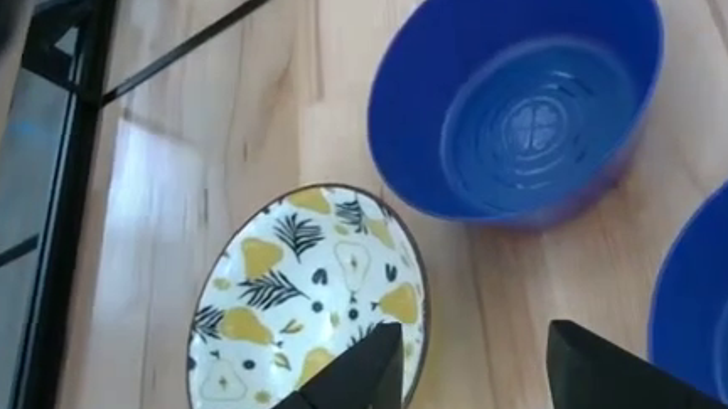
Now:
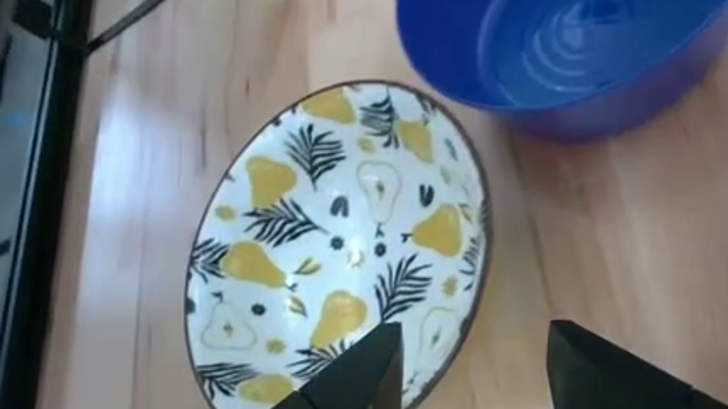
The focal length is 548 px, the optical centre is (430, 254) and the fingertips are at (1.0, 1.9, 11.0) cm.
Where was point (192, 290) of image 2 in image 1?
[194, 350]
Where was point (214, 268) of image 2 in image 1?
[212, 330]
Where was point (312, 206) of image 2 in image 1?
[296, 276]
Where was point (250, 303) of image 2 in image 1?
[242, 359]
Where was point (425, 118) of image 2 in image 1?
[385, 220]
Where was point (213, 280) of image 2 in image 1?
[211, 341]
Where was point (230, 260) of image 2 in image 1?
[225, 323]
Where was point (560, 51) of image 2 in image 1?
[509, 151]
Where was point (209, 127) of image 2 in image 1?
[211, 186]
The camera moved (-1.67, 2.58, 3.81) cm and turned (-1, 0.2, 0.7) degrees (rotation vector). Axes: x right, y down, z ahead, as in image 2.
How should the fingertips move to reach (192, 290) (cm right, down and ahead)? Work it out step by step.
Same point in image 1: (194, 350)
Lens distortion: small
Corrected for the turn = (194, 350) rotated by (1, -0.2, -0.7) degrees = (194, 343)
Disparity in y = 343 - 290 = 53 px
Pixels from centre = 343 - 254 = 89 px
Depth = (focal length * move down - pixels from centre * move ahead) / disparity = (548 * 2.58 - 89 * 3.81) / 53 = (1413.84 - 339.09) / 53 = 1074.75 / 53 = 20.3 cm
Right of the camera = (x - centre x) * depth / focal length = (192 - 430) * 20.3 / 548 = -8.8 cm
Down from the camera = (y - centre y) * depth / focal length = (290 - 254) * 20.3 / 548 = 1.3 cm
Offset = (right, down, depth) - fingertips = (-8.8, 1.3, 20.3) - (1.0, 1.9, 11.0) = (-9.8, -0.6, 9.3) cm
Between the fingers? no
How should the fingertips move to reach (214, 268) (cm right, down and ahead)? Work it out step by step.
Same point in image 1: (212, 330)
Lens distortion: small
Corrected for the turn = (212, 330) rotated by (1, -0.2, -0.7) degrees = (211, 323)
Disparity in y = 323 - 268 = 55 px
Pixels from centre = 323 - 254 = 69 px
Depth = (focal length * move down - pixels from centre * move ahead) / disparity = (548 * 2.58 - 69 * 3.81) / 55 = (1413.84 - 262.89) / 55 = 1150.95 / 55 = 20.9 cm
Right of the camera = (x - centre x) * depth / focal length = (214 - 430) * 20.9 / 548 = -8.2 cm
Down from the camera = (y - centre y) * depth / focal length = (268 - 254) * 20.9 / 548 = 0.5 cm
Offset = (right, down, depth) - fingertips = (-8.2, 0.5, 20.9) - (1.0, 1.9, 11.0) = (-9.2, -1.4, 9.9) cm
Between the fingers? no
